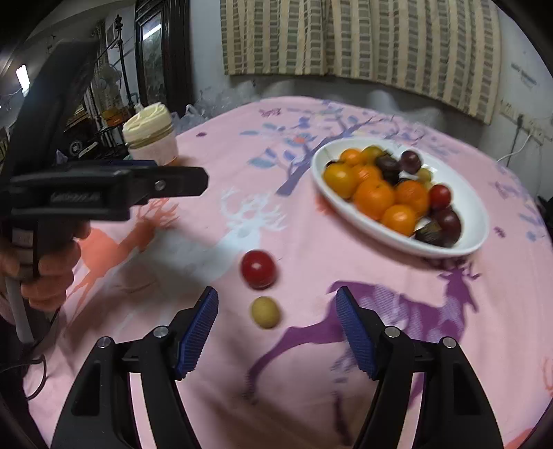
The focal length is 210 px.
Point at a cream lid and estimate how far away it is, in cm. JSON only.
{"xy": [147, 121], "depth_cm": 22.4}
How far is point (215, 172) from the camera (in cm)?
30.1
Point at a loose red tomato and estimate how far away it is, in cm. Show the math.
Pixel: (259, 269)
Edge pixels: (248, 251), (268, 287)
Apparent size = √((268 - 248)² + (287 - 251)²) = 41 px
Real size ≈ 3.3 cm
Depth = focal length × real size / apparent size = 210 × 3.3 / 41 = 16.9 cm
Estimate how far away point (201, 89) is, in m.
1.216
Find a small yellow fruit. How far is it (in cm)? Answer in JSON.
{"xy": [265, 312], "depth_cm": 14.1}
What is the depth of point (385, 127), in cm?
41.5
